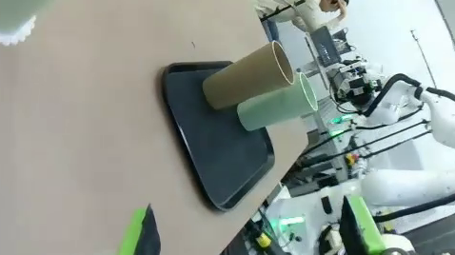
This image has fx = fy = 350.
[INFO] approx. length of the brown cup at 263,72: 7 inches.
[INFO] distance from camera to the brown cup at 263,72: 23 inches.
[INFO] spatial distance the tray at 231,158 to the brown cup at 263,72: 7 inches.
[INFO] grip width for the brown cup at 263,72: 3 inches.
